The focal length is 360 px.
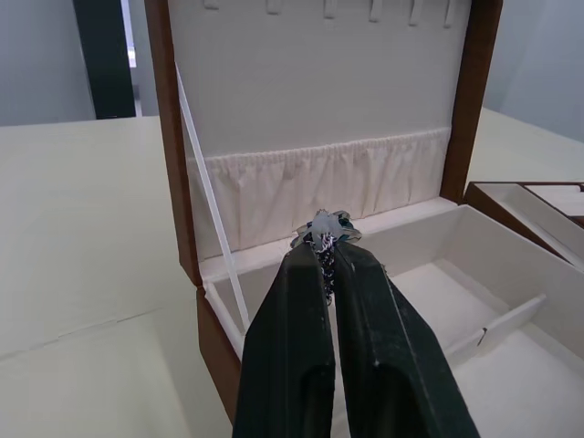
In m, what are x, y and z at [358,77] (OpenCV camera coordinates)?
(0.042, -0.089, 0.226)

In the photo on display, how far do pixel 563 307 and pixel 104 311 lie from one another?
12.01 inches

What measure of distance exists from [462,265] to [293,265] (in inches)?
9.98

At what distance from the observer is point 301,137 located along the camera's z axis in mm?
221

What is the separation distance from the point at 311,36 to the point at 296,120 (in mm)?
47

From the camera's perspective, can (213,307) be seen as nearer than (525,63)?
Yes

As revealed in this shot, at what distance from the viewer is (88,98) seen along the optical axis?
0.676m

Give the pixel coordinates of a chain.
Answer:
(324, 239)

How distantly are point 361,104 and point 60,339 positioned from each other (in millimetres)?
243

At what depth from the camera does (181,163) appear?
16.8 centimetres

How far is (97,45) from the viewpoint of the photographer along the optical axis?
0.620 metres

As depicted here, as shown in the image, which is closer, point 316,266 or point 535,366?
point 316,266

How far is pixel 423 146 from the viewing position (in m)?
0.273

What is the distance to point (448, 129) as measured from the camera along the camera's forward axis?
281 mm

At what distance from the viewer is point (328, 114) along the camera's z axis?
0.739ft

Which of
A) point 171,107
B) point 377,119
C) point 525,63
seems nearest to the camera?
point 171,107

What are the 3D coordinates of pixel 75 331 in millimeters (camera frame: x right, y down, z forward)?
(-139, 72, 229)

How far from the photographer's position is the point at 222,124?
19.3 cm
